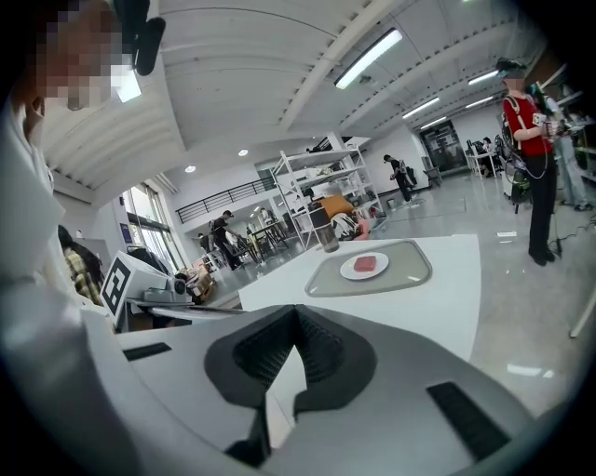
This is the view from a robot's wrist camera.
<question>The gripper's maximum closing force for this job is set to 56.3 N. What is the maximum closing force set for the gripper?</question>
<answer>The maximum closing force is set to 56.3 N.</answer>
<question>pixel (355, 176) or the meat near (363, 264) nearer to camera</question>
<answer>the meat near (363, 264)</answer>
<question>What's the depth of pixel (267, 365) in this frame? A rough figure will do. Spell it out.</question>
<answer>seven centimetres</answer>
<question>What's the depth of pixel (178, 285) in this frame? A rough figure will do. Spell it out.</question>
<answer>fifteen centimetres</answer>
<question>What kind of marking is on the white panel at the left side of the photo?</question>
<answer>It has a black and white square marker pattern, like a printed tracking tag.</answer>
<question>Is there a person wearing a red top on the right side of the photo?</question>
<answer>Yes, there is.</answer>
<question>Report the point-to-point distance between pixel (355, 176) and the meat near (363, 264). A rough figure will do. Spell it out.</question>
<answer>three hundred thirty-eight centimetres</answer>
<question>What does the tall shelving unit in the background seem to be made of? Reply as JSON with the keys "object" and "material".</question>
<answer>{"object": "shelving unit", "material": "metal"}</answer>
